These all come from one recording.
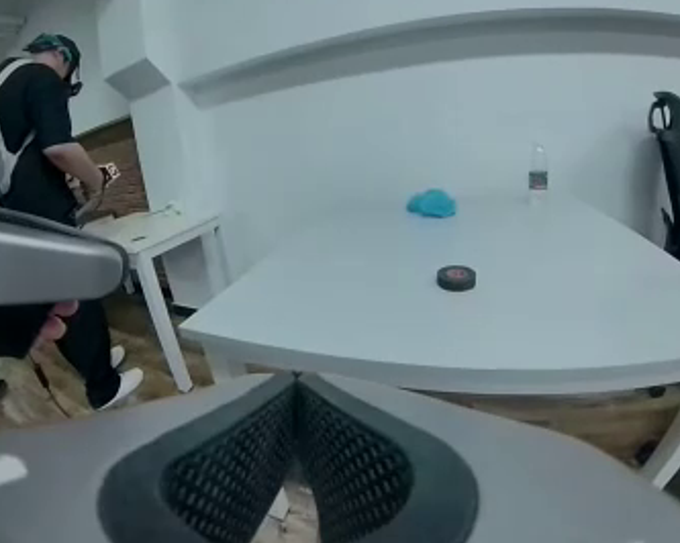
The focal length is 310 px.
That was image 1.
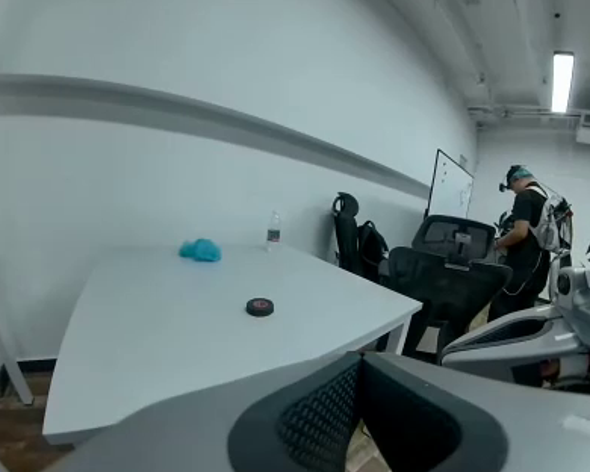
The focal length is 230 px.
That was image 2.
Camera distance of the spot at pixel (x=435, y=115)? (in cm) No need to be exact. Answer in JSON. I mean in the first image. {"value_cm": 120}
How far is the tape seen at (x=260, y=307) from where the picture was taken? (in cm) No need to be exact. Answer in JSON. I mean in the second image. {"value_cm": 60}
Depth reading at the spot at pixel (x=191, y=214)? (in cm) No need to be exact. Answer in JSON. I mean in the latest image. {"value_cm": 128}
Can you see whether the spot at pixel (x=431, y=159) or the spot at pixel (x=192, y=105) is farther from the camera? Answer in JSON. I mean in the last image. {"value": "spot at pixel (x=431, y=159)"}
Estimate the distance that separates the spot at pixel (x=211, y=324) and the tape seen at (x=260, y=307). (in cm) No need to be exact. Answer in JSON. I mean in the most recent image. {"value_cm": 13}
